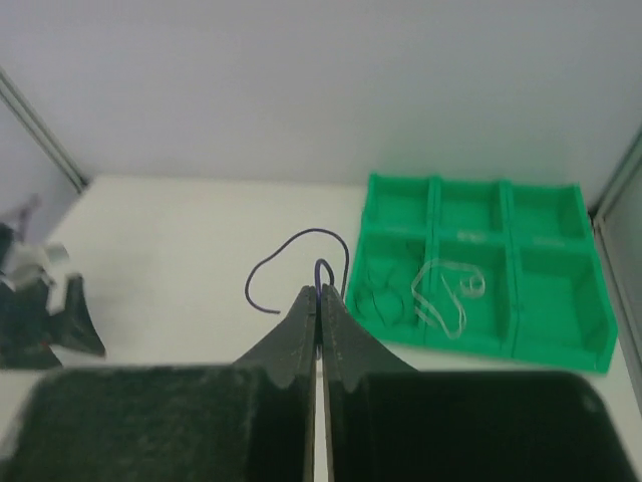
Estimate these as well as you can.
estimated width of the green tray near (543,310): 36 centimetres
